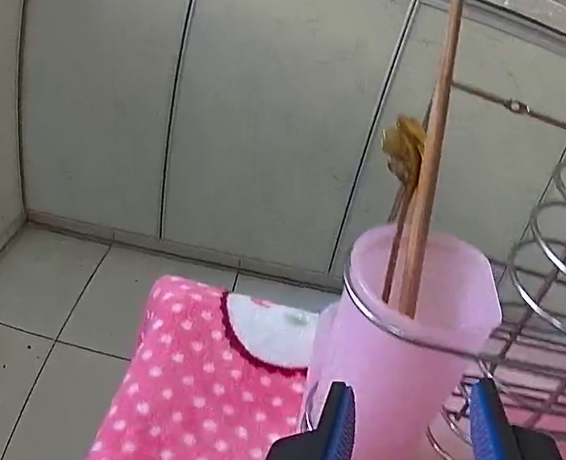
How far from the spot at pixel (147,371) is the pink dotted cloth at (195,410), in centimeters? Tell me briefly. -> roughly 4.2 centimeters
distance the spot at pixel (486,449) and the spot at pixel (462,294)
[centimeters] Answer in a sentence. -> They're about 10.3 centimeters apart.
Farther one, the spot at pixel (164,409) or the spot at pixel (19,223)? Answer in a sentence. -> The spot at pixel (19,223) lies farther out.
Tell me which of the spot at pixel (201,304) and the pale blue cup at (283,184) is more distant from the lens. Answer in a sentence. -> This image doesn't seem to have a pale blue cup in it.
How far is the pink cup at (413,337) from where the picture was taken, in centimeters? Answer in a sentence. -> Its depth is about 16.1 centimeters.
